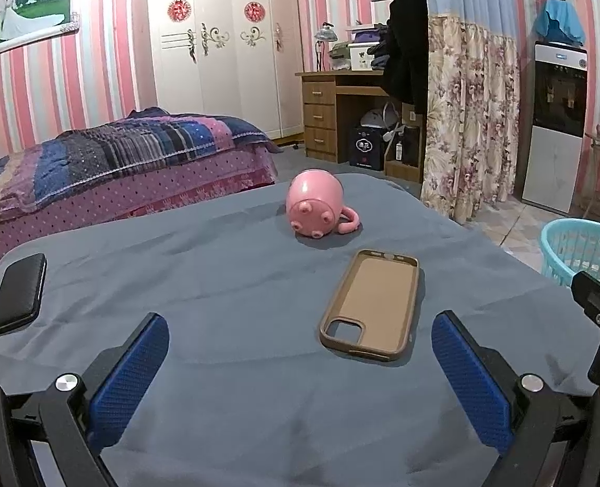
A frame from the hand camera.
Question: What's the camera's distance to the wooden desk located at (340, 113) in cm? Roughly is fine. Spell it out.
Answer: two hundred thirty-three centimetres

Question: What's the camera's distance to the striped blanket located at (90, 165) in cm? Roughly is fine. Spell it out.
Answer: ninety-eight centimetres

Question: What's the camera's distance to the grey-blue cloth located at (246, 416) in cm? Roughly is fine. Spell it out.
Answer: twenty-one centimetres

Question: What's the camera's distance to the pink pig-shaped mug located at (317, 204) in cm? Roughly is fine. Spell it out.
Answer: forty centimetres

Question: What's the camera's distance to the surface at (244, 143) in cm? Roughly is fine. Spell it out.
Answer: one hundred thirty-one centimetres

Question: What's the camera's distance to the brown phone case located at (372, 304) in cm? Roughly is fine. Spell it out.
Answer: thirty centimetres

